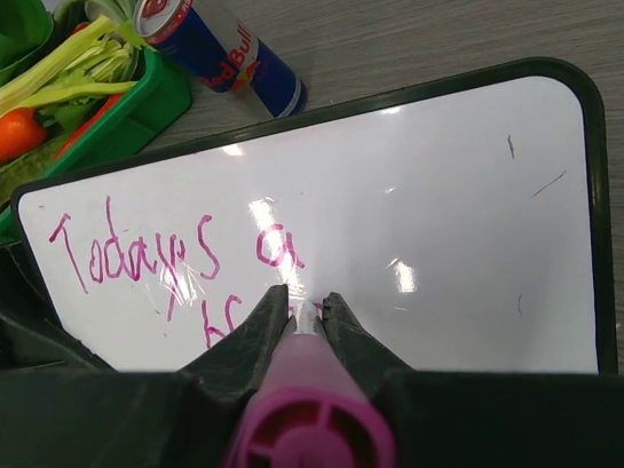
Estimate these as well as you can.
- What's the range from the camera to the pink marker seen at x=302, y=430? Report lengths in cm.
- roughly 4.9 centimetres
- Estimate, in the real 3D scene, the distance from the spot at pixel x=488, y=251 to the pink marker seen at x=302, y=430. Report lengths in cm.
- roughly 13.1 centimetres
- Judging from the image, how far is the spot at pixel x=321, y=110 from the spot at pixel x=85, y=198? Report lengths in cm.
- roughly 14.2 centimetres
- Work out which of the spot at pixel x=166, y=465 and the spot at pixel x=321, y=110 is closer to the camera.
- the spot at pixel x=166, y=465
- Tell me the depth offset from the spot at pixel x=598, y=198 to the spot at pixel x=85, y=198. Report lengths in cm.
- roughly 9.4 centimetres
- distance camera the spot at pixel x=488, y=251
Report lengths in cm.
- roughly 16.2 centimetres
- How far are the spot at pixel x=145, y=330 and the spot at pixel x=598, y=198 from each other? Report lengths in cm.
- roughly 22.3 centimetres
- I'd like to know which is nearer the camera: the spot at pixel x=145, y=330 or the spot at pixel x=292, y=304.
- the spot at pixel x=292, y=304
